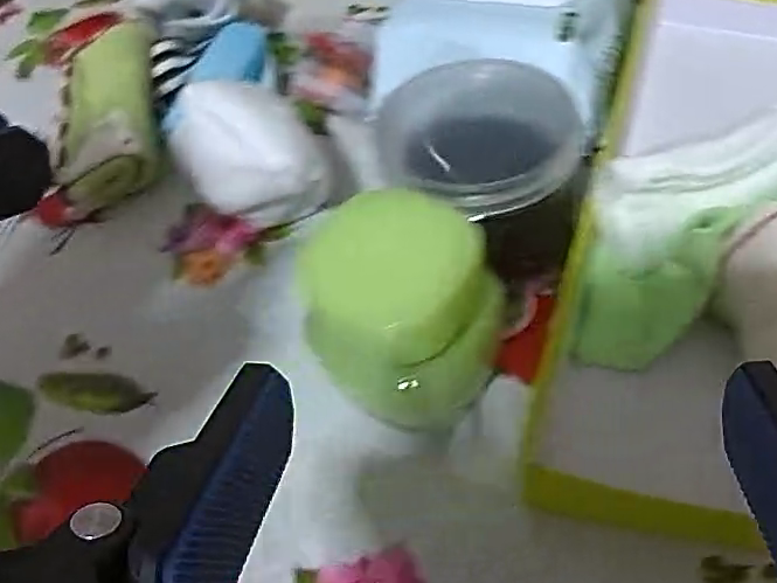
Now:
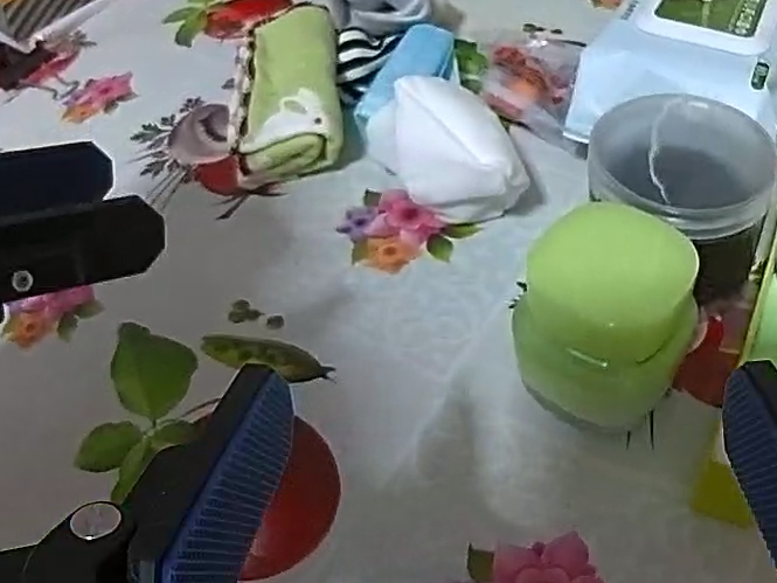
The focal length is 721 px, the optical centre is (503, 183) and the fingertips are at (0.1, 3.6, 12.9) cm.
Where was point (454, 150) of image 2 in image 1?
[240, 155]
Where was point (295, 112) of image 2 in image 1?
[107, 136]
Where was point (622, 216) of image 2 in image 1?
[397, 201]
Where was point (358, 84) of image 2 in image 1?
[173, 96]
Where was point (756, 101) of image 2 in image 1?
[563, 54]
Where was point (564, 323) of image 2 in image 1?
[344, 323]
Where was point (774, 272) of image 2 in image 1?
[596, 237]
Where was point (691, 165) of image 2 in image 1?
[481, 135]
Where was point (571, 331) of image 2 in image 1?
[352, 330]
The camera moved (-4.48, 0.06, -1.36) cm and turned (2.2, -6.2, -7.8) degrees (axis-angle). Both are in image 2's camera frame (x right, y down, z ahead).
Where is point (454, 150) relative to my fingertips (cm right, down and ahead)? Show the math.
Match in image 1: (240, 155)
Lens distortion: too large to triangulate
Depth: about 27.4 cm
Right of the camera = (x - centre x) * depth / focal length = (454 - 503) * 27.4 / 721 = -1.9 cm
Down from the camera = (y - centre y) * depth / focal length = (150 - 183) * 27.4 / 721 = -1.3 cm
From the fingertips = (right, down, depth) - fingertips = (-1.9, -1.3, 27.4) - (0.1, 3.6, 12.9) = (-2.0, -4.9, 14.5) cm
Between the fingers? no
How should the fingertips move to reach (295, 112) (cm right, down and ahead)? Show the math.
Match in image 1: (107, 136)
Lens distortion: too large to triangulate
Depth: about 30.8 cm
Right of the camera: about -9.2 cm
Down from the camera: about -3.1 cm
From the fingertips = (right, down, depth) - fingertips = (-9.2, -3.1, 30.8) - (0.1, 3.6, 12.9) = (-9.3, -6.7, 17.9) cm
Between the fingers? no
